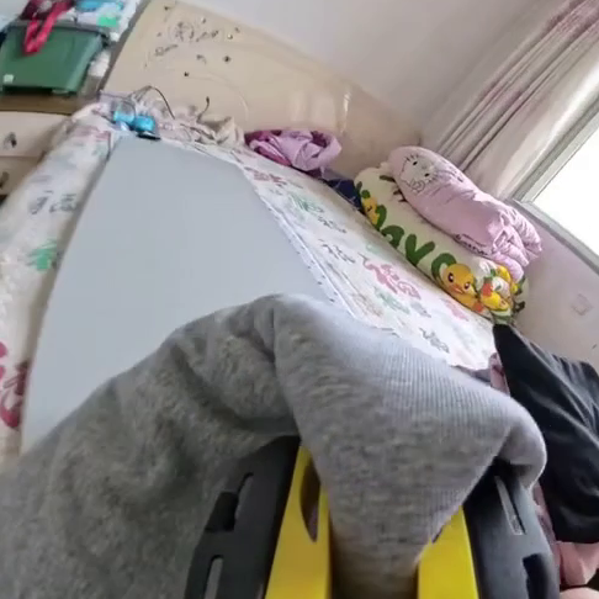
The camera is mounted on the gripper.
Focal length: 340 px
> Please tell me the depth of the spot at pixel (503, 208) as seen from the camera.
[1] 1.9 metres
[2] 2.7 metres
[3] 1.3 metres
3
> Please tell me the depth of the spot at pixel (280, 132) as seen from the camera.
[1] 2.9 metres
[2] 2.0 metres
2
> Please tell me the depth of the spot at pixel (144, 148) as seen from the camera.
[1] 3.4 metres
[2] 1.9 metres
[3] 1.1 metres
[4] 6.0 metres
3
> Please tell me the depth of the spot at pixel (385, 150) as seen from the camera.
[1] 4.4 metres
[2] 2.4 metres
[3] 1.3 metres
2
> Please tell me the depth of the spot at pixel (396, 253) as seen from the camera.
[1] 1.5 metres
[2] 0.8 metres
1
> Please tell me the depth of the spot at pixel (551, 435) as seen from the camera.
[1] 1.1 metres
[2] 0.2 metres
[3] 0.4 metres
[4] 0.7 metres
3
